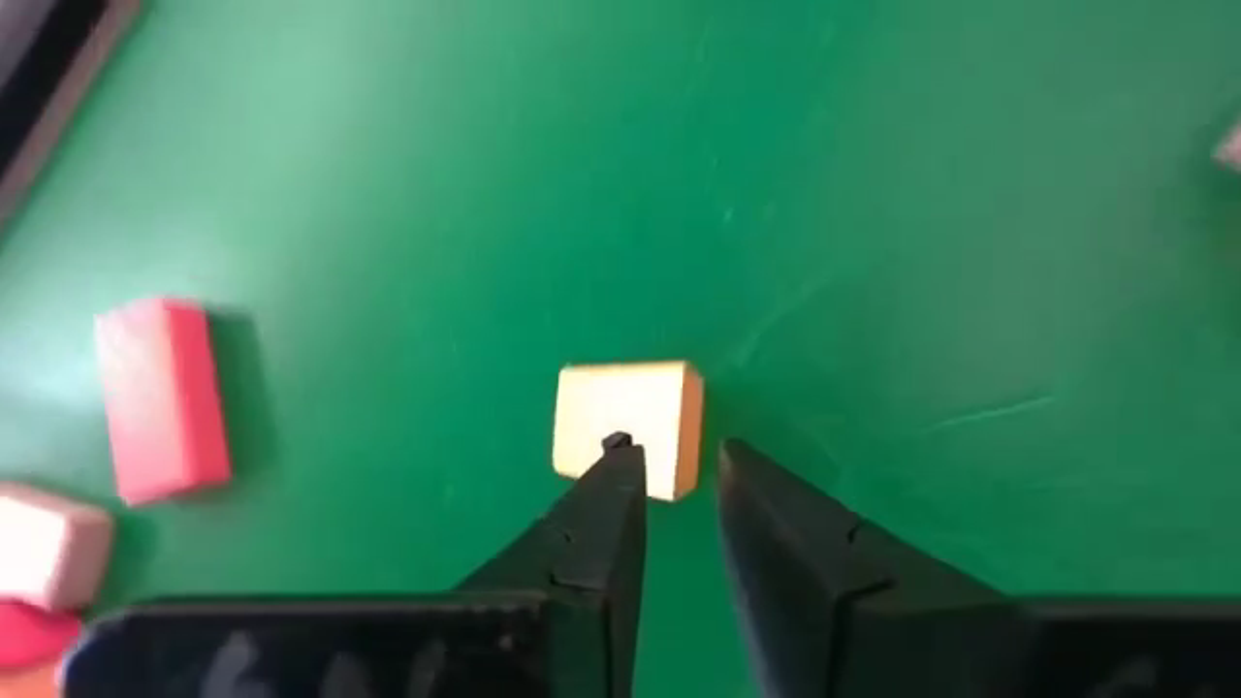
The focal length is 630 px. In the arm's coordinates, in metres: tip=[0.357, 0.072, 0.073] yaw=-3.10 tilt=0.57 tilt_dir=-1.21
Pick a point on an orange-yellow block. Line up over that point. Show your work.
Orange-yellow block: at (629, 425)
Where the gripper would land: (714, 469)
Gap right in the image ≈ -0.020 m
Gap up in the image ≈ 0.011 m
Image right, in the arm's axes = (cos(yaw), sin(yaw)) = (cos(-3.10), sin(-3.10)) = (-0.999, -0.042)
Image up, in the arm's axes = (-sin(yaw), cos(yaw)) = (0.042, -0.999)
Move = gap right × image right + gap up × image up = -0.020 × (-0.999, -0.042) + 0.011 × (0.042, -0.999) = (0.020, -0.010) m
Target = tip + move = (0.357, 0.072) + (0.020, -0.010) = (0.377, 0.062) m
Distance to move = √(0.020² + (-0.010)²) = 0.022 m
Already lined up (within 0.02 m)? 0.022 ≥ 0.02, so no
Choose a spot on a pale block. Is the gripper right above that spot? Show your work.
Pale block: at (47, 547)
Where the gripper would land: (714, 469)
Gap right in the image ≈ -0.232 m
Gap up in the image ≈ -0.027 m
Image right, in the arm's axes = (cos(yaw), sin(yaw)) = (cos(-3.10), sin(-3.10)) = (-0.999, -0.042)
Image up, in the arm's axes = (-sin(yaw), cos(yaw)) = (0.042, -0.999)
Move = gap right × image right + gap up × image up = -0.232 × (-0.999, -0.042) + (-0.027) × (0.042, -0.999) = (0.231, 0.037) m
Target = tip + move = (0.357, 0.072) + (0.231, 0.037) = (0.588, 0.109) m
Distance to move = √(0.231² + 0.037²) = 0.234 m
Lined up (within 0.02 m)? 0.234 ≥ 0.02, so no
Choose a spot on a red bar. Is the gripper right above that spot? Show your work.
Red bar: at (163, 396)
Where the gripper would land: (714, 469)
Gap right in the image ≈ -0.183 m
Gap up in the image ≈ 0.025 m
Image right, in the arm's axes = (cos(yaw), sin(yaw)) = (cos(-3.10), sin(-3.10)) = (-0.999, -0.042)
Image up, in the arm's axes = (-sin(yaw), cos(yaw)) = (0.042, -0.999)
Move = gap right × image right + gap up × image up = -0.183 × (-0.999, -0.042) + 0.025 × (0.042, -0.999) = (0.184, -0.017) m
Target = tip + move = (0.357, 0.072) + (0.184, -0.017) = (0.541, 0.055) m
Distance to move = √(0.184² + (-0.017)²) = 0.185 m
Lined up (within 0.02 m)? 0.185 ≥ 0.02, so no
